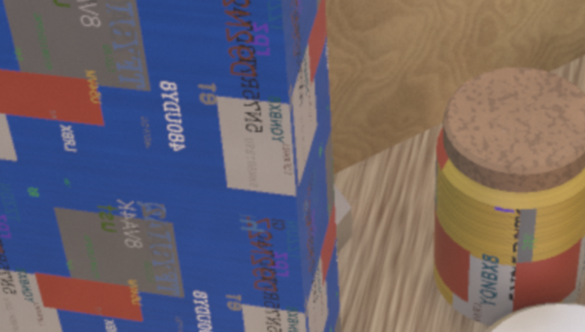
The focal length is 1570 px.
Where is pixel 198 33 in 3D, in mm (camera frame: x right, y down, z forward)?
(-28, -40, 476)

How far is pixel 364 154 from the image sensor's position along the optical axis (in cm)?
79.6

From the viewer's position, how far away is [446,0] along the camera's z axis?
0.756 meters

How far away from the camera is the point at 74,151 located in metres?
0.528

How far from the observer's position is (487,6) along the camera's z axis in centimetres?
77.5

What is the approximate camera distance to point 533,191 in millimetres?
651

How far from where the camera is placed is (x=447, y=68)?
2.586 ft

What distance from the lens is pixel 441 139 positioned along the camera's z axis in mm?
683

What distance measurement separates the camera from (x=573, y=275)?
0.703 metres

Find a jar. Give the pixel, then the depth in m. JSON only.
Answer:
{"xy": [515, 192], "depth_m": 0.655}
